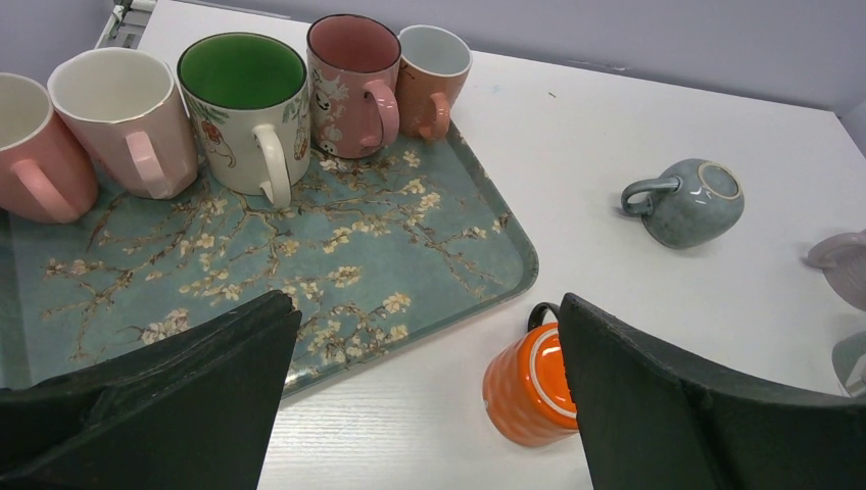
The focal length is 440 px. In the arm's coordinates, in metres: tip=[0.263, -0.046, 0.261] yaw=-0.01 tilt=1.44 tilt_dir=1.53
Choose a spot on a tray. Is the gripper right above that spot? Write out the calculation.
Tray: pixel (398, 250)
Where the gripper would land: (366, 426)
Offset right in the image ≈ 0.016 m
Offset up in the image ≈ 0.165 m
Image right, in the arm's axes = (cos(yaw), sin(yaw)) = (cos(-0.01), sin(-0.01)) = (1.000, -0.010)
Image up, in the arm's axes = (-sin(yaw), cos(yaw)) = (0.010, 1.000)
Move = offset right × image right + offset up × image up = 0.016 × (1.000, -0.010) + 0.165 × (0.010, 1.000) = (0.018, 0.165) m
New position = tip + move = (0.263, -0.046) + (0.018, 0.165) = (0.281, 0.119) m
Length of the move = √(0.018² + 0.165²) = 0.166 m
Lined up (within 0.02 m)? 0.166 ≥ 0.02, so no
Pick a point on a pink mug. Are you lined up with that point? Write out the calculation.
Pink mug: pixel (49, 188)
Where the gripper would land: (366, 426)
Offset right in the image ≈ -0.254 m
Offset up in the image ≈ 0.142 m
Image right, in the arm's axes = (cos(yaw), sin(yaw)) = (cos(-0.01), sin(-0.01)) = (1.000, -0.010)
Image up, in the arm's axes = (-sin(yaw), cos(yaw)) = (0.010, 1.000)
Move = offset right × image right + offset up × image up = -0.254 × (1.000, -0.010) + 0.142 × (0.010, 1.000) = (-0.253, 0.145) m
New position = tip + move = (0.263, -0.046) + (-0.253, 0.145) = (0.010, 0.099) m
Length of the move = √((-0.253)² + 0.145²) = 0.292 m
Lined up (within 0.02 m)? 0.292 ≥ 0.02, so no
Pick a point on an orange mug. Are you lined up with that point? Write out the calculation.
Orange mug: pixel (527, 397)
Where the gripper would land: (366, 426)
Offset right in the image ≈ 0.111 m
Offset up in the image ≈ 0.013 m
Image right, in the arm's axes = (cos(yaw), sin(yaw)) = (cos(-0.01), sin(-0.01)) = (1.000, -0.010)
Image up, in the arm's axes = (-sin(yaw), cos(yaw)) = (0.010, 1.000)
Move = offset right × image right + offset up × image up = 0.111 × (1.000, -0.010) + 0.013 × (0.010, 1.000) = (0.111, 0.012) m
New position = tip + move = (0.263, -0.046) + (0.111, 0.012) = (0.374, -0.034) m
Length of the move = √(0.111² + 0.012²) = 0.112 m
Lined up (within 0.02 m)? 0.112 ≥ 0.02, so no
